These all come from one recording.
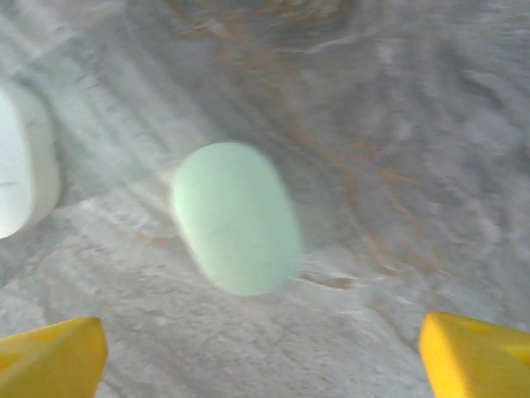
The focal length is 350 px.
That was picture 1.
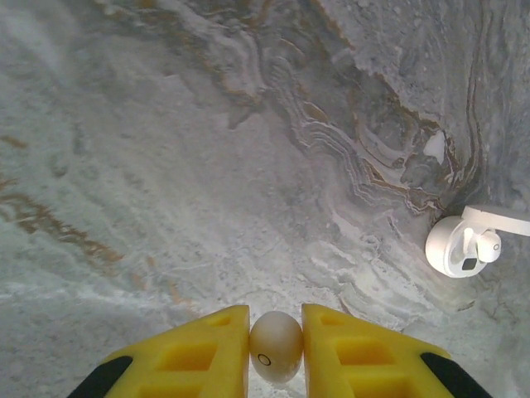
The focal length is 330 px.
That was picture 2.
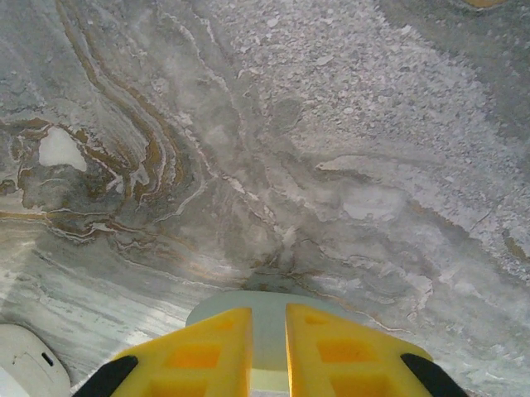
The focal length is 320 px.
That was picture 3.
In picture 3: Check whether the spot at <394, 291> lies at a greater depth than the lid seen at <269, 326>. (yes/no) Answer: yes
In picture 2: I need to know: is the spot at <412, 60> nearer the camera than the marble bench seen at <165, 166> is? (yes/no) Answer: no
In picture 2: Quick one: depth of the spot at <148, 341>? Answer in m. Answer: Looks like 0.070 metres.
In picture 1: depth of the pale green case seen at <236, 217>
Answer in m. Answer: The camera is 0.149 metres from the pale green case seen at <236, 217>.
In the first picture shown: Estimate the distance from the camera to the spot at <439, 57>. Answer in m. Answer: About 0.137 metres from the camera.
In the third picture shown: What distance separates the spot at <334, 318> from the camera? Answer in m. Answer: The depth is 0.081 metres.
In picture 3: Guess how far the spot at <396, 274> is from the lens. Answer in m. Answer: About 0.141 metres.
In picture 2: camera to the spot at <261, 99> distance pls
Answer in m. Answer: Around 0.136 metres.
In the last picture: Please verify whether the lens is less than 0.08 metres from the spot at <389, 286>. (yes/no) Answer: no
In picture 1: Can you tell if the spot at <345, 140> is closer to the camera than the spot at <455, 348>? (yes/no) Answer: no
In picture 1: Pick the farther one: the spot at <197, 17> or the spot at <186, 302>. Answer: I'd go with the spot at <186, 302>.
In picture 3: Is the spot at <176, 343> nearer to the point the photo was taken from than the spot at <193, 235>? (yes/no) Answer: yes
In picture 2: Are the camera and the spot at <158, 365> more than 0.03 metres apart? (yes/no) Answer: yes
